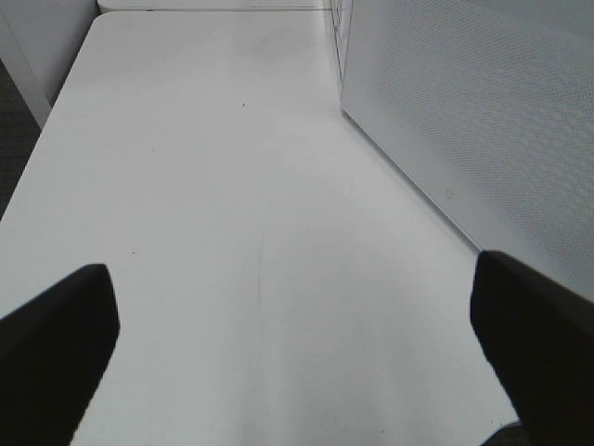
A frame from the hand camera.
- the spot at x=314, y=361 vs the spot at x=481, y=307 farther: the spot at x=314, y=361
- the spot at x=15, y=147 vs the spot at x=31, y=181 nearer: the spot at x=31, y=181
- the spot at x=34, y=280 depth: 0.403 m
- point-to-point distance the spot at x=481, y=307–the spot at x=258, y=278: 0.300 m
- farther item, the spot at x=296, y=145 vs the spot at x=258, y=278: the spot at x=296, y=145
